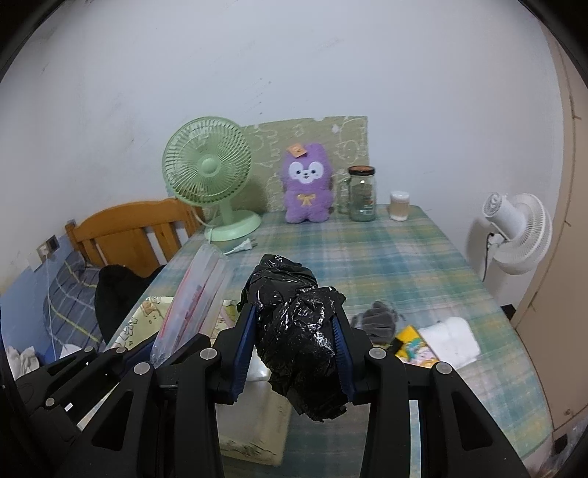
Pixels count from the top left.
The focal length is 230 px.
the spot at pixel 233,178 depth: 0.495 metres
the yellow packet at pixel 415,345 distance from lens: 0.214 metres
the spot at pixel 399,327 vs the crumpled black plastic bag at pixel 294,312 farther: the spot at pixel 399,327
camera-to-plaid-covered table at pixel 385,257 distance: 0.433 metres
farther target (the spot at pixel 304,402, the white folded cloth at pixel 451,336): the white folded cloth at pixel 451,336
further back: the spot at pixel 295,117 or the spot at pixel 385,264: the spot at pixel 295,117
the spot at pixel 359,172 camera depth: 0.517 metres
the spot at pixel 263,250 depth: 0.514 metres
